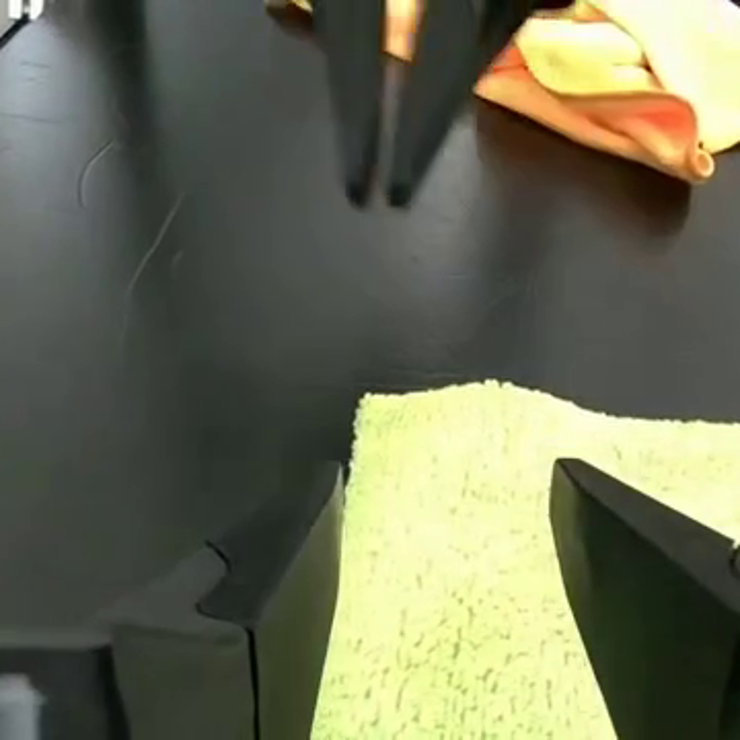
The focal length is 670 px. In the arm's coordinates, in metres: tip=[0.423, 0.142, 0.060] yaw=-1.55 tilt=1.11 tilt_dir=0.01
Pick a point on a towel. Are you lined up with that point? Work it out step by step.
Towel: at (457, 660)
Going straight down, the gripper lands at: (421, 628)
Gap right in the picture: about 0.008 m
Gap up in the picture: about -0.007 m
Picture right, in the arm's axes = (cos(yaw), sin(yaw)) = (cos(-1.55), sin(-1.55)) = (0.021, -1.000)
Picture up, in the arm's axes = (-sin(yaw), cos(yaw)) = (1.000, 0.021)
Move = gap right * picture right + gap up * picture up = 0.008 * (0.021, -1.000) + (-0.007) * (1.000, 0.021) = (-0.007, -0.008) m
Target = tip + move = (0.423, 0.142) + (-0.007, -0.008) = (0.416, 0.134) m
Distance to move = sqrt((-0.007)^2 + (-0.008)^2) = 0.011 m
Lined up (within 0.02 m)? 0.011 < 0.02, so yes
